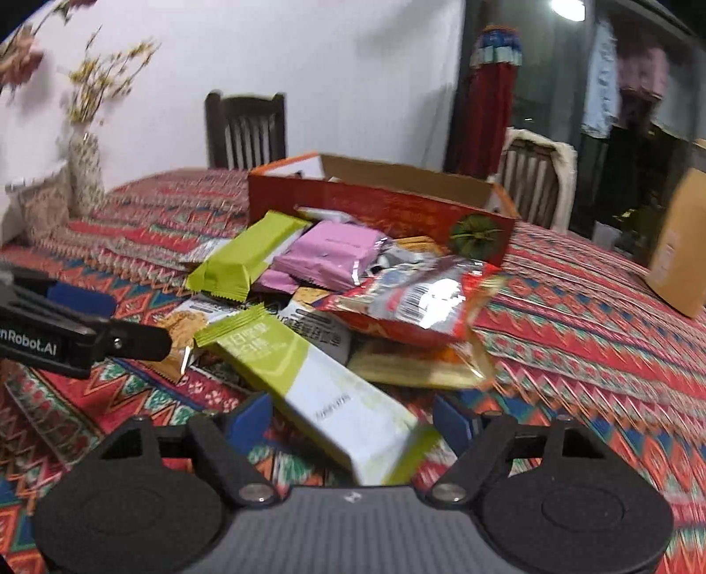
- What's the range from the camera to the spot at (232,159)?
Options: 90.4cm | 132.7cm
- 90.4cm
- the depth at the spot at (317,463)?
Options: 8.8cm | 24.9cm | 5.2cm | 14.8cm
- 14.8cm
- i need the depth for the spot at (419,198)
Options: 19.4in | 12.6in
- 12.6in
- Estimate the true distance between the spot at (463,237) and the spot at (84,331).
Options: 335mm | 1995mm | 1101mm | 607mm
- 335mm
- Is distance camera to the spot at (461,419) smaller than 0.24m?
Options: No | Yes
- Yes
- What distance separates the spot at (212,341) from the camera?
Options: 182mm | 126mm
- 182mm
